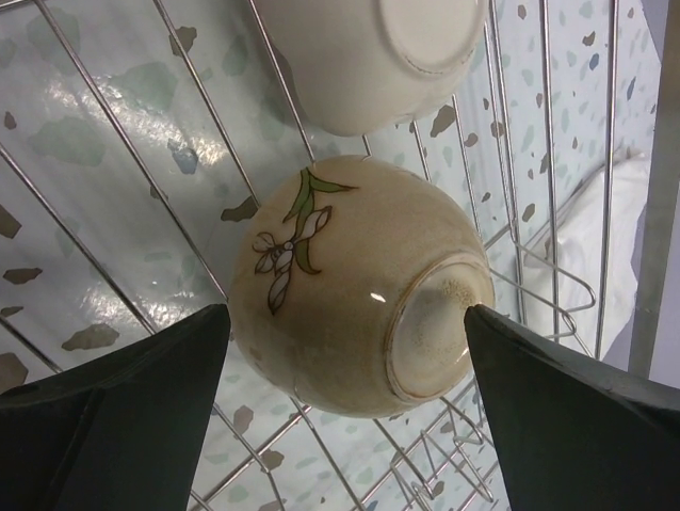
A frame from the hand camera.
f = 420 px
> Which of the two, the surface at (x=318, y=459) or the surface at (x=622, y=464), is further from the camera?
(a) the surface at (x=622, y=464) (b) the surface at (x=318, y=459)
b
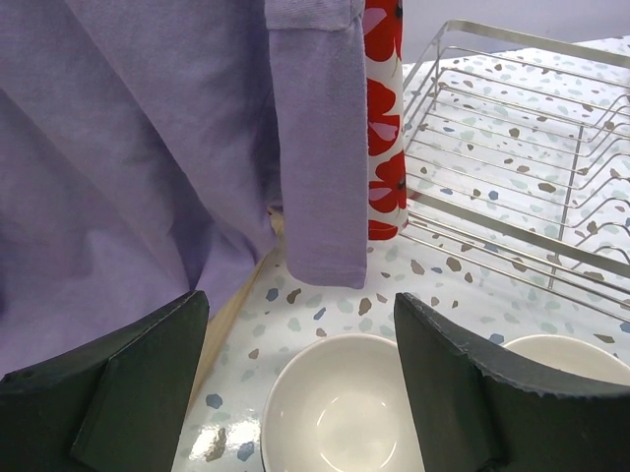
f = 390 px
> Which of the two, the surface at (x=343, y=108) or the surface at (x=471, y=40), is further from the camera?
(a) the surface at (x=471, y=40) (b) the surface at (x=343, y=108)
a
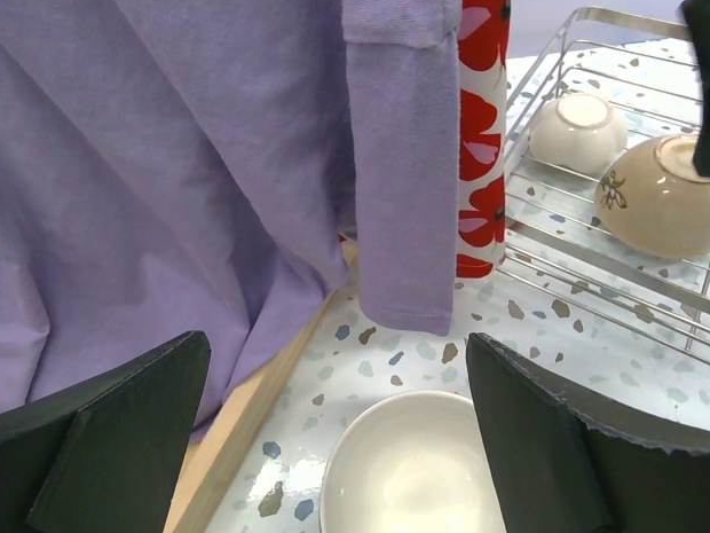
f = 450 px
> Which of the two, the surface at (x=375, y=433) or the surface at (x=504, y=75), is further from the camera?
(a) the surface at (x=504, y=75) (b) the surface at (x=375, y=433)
b
